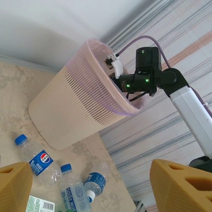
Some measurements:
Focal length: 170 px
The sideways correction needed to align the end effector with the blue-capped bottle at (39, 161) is 0.13 m to the left.
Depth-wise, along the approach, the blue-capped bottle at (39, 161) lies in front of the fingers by 0.26 m.
